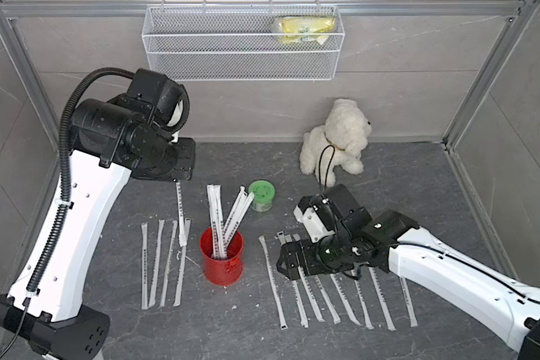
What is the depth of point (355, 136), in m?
0.992
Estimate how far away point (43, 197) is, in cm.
116.9
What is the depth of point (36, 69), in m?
1.084
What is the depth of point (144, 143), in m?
0.480
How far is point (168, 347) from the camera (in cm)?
85.2
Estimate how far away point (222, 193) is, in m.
0.877
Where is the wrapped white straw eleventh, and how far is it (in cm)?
(159, 240), 100.8 cm
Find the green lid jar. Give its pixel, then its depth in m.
(264, 191), 1.051 m
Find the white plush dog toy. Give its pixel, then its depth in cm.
(345, 130), 99.3 cm
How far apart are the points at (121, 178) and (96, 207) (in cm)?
4.4
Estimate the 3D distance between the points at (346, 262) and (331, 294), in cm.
26.6
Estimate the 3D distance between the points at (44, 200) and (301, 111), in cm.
77.5
